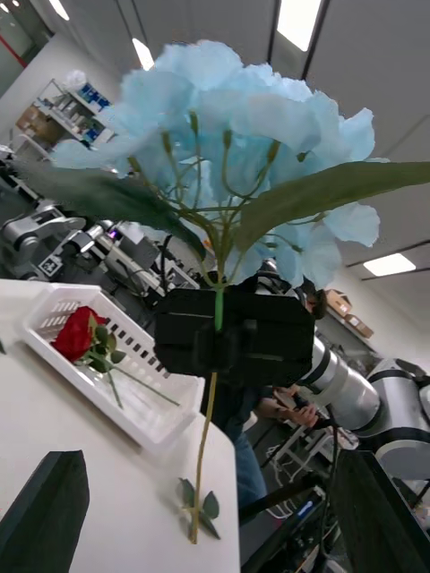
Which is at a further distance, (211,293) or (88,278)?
(88,278)

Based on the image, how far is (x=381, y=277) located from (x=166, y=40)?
4057 mm

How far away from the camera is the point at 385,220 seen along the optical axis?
3.682m

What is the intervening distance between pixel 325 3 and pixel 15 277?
2.563 m

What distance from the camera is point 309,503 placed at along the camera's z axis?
111.6 cm

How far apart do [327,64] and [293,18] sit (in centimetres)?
39.2

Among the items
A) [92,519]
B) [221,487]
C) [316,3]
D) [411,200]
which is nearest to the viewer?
[92,519]

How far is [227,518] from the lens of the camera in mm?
652

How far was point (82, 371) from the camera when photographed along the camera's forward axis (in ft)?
2.311

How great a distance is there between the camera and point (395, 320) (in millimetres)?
5522

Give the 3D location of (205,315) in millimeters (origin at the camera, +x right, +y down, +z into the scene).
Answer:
(-5, 21, 257)

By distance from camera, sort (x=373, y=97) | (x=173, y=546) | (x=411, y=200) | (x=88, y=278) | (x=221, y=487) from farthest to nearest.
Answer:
(x=88, y=278), (x=411, y=200), (x=373, y=97), (x=221, y=487), (x=173, y=546)

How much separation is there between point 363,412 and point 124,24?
16.754 ft

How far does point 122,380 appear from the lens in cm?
80.8

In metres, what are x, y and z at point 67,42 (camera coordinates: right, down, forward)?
(-2.327, -3.918, 5.558)

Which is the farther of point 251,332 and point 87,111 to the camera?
point 87,111

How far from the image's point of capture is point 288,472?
12.319 ft

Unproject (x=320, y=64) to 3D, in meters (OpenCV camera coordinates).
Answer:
(0.805, -1.671, 2.612)

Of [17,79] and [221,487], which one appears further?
[17,79]

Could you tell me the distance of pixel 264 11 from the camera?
257.3 centimetres

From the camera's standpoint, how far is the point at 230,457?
0.920 meters

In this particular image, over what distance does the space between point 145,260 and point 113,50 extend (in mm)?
3712

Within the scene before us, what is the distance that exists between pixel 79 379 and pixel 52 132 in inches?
233.96
